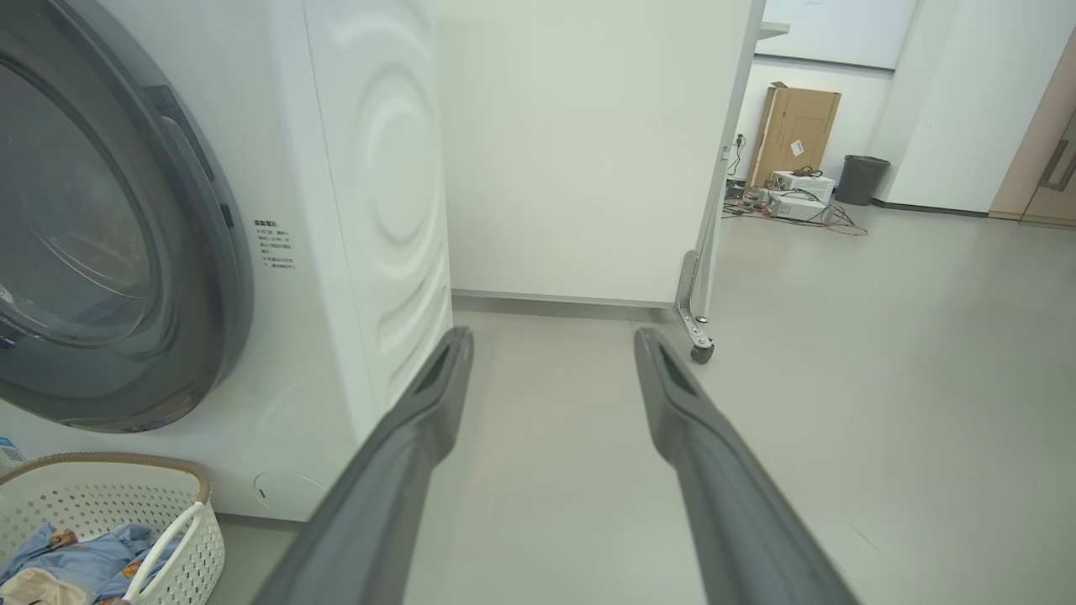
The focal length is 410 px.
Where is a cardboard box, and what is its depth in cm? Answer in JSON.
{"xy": [801, 110], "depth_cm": 258.3}
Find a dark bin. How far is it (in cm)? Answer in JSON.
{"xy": [864, 169], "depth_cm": 252.0}
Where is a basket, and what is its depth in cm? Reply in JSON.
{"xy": [87, 492], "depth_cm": 52.5}
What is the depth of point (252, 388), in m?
0.46
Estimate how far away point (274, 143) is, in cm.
32.6
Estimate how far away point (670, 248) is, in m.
1.05
